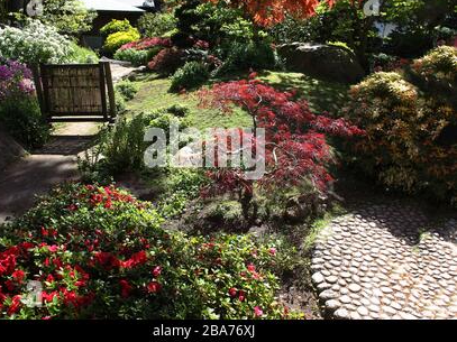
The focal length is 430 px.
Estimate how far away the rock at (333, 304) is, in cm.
460.5
